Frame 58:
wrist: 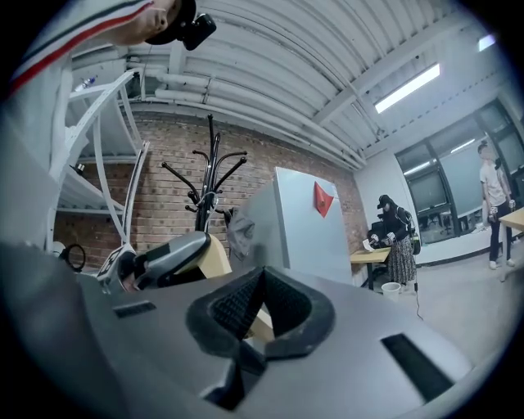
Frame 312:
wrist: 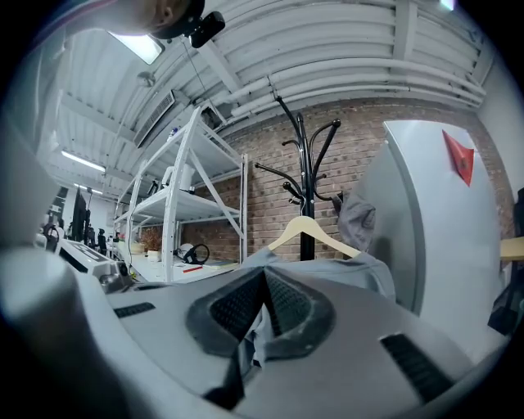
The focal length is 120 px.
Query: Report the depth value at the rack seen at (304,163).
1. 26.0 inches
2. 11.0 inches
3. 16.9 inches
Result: 3
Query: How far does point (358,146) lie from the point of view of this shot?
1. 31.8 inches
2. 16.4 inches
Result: 1
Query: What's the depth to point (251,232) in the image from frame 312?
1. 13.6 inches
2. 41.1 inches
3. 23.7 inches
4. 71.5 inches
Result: 2
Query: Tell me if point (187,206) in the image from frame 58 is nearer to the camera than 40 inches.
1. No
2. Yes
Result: 2
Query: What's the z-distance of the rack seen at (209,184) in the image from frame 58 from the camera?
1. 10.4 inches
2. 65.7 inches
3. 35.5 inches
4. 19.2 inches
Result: 4
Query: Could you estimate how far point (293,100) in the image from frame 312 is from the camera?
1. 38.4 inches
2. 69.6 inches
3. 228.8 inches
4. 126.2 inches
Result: 1
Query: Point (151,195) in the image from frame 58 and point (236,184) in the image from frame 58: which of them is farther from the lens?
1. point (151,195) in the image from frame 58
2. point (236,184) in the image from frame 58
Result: 2
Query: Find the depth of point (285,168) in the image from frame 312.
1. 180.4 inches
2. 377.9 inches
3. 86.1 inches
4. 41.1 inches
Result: 4
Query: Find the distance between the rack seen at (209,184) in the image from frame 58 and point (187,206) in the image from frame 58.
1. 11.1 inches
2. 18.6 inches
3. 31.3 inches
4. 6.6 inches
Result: 4
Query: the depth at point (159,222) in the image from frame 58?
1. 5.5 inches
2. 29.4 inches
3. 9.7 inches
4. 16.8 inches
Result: 2
